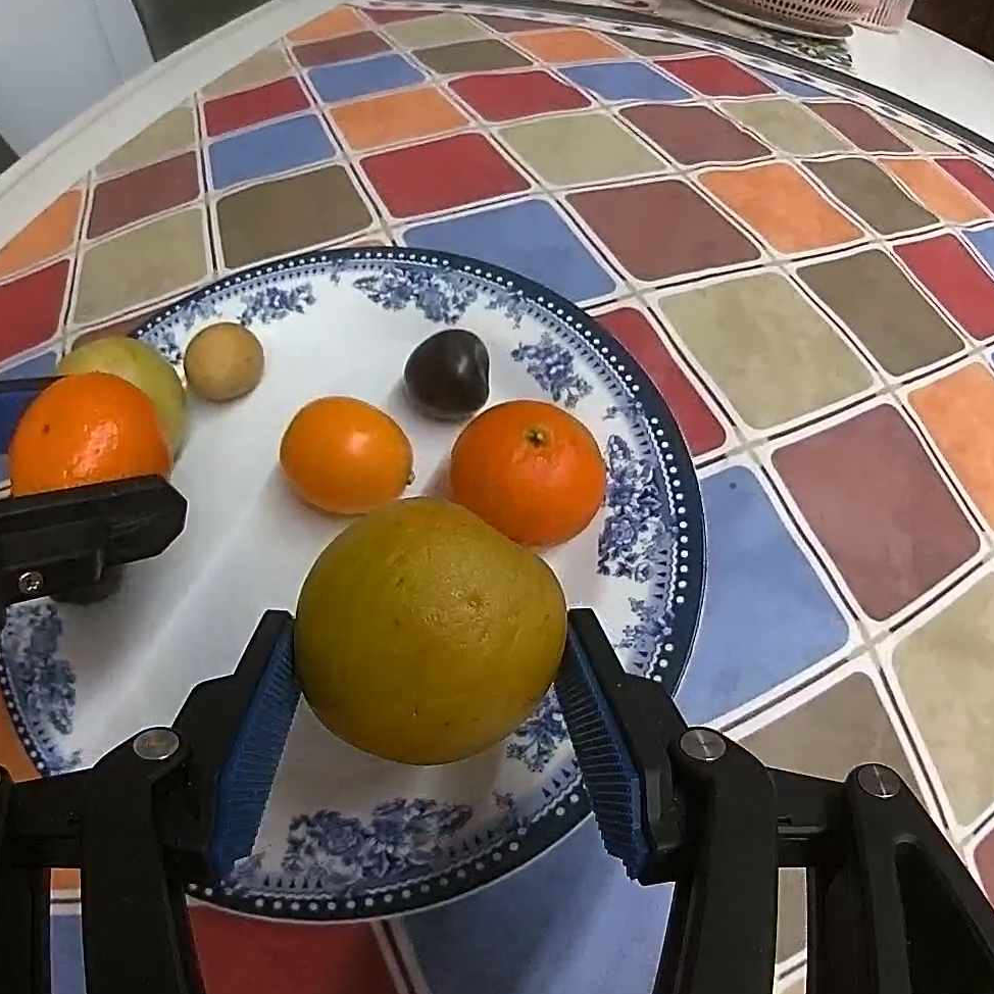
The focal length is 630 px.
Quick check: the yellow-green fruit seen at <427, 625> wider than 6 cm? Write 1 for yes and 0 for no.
0
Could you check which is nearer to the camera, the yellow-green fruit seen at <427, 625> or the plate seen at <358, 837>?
the yellow-green fruit
